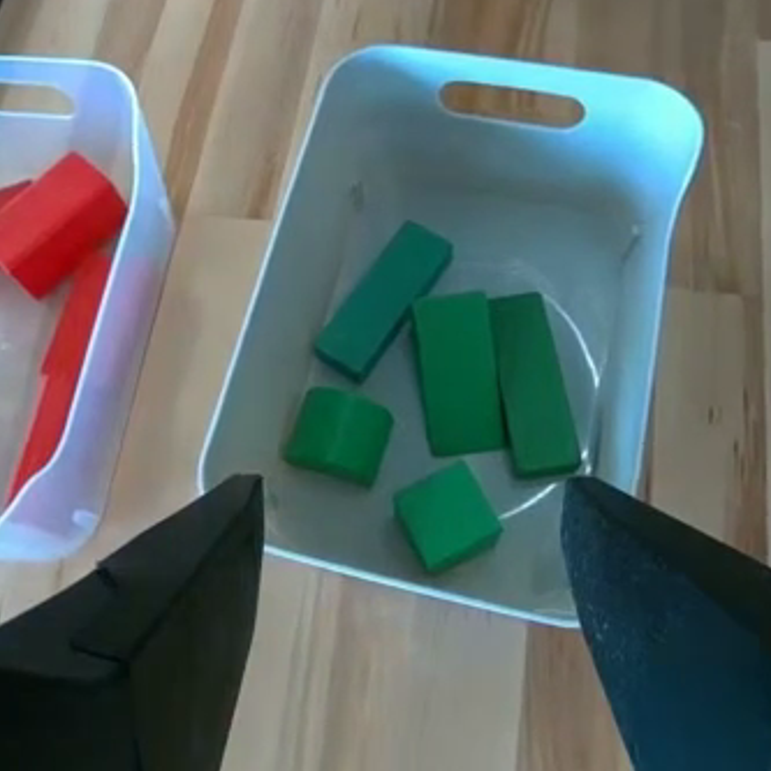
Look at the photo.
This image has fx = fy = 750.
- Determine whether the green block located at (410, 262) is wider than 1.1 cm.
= yes
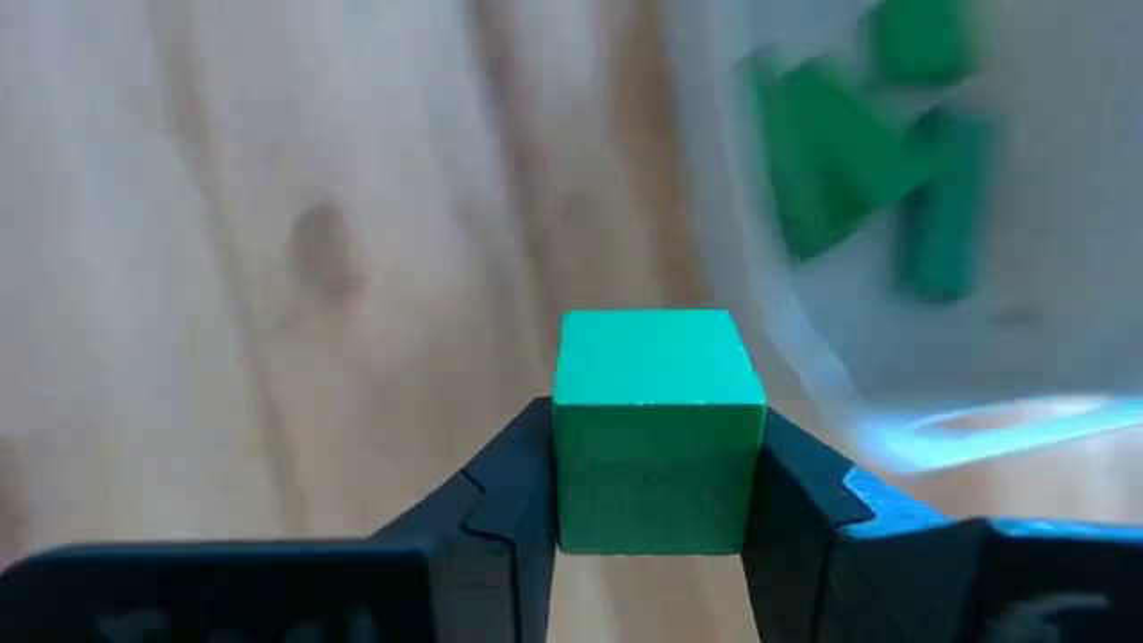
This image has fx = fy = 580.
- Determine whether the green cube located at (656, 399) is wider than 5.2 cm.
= no
